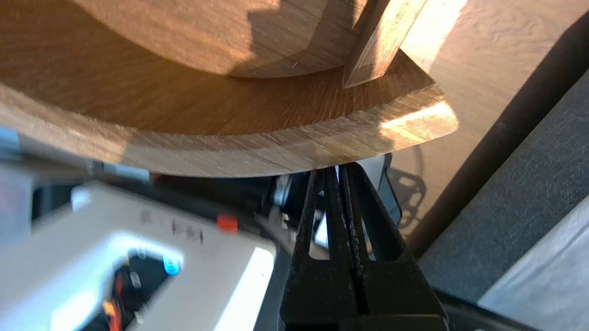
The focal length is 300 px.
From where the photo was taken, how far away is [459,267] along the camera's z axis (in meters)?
0.604

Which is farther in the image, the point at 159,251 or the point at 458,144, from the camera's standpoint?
the point at 458,144

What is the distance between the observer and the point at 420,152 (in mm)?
755

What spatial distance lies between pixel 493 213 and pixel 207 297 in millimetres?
584

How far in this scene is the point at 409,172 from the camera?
0.787 m

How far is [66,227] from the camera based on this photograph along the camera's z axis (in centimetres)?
23.1

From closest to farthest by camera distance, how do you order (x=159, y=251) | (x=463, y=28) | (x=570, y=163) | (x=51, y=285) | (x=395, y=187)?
(x=51, y=285) → (x=159, y=251) → (x=570, y=163) → (x=463, y=28) → (x=395, y=187)

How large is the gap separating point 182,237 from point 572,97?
2.167 feet

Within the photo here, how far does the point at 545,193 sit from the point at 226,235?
513 mm

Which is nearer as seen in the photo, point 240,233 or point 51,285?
point 51,285

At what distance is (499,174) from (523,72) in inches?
9.04

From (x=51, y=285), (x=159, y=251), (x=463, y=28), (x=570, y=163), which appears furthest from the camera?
(x=463, y=28)

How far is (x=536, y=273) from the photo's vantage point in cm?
42.9

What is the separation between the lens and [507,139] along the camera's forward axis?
2.291ft

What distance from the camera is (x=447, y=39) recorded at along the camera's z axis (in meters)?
0.628

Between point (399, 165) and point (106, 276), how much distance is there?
696mm

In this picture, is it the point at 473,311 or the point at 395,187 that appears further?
the point at 395,187

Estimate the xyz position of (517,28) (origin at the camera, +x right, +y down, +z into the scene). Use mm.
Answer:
(446, -278, 591)

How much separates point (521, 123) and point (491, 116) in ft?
0.215

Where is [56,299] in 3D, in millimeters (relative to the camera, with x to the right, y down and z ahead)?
(-159, 88, 195)

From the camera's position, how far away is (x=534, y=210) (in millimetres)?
484

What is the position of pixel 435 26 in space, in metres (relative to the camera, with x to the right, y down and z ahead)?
(0.278, -0.280, 0.589)

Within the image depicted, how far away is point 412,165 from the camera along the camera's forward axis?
2.552 feet
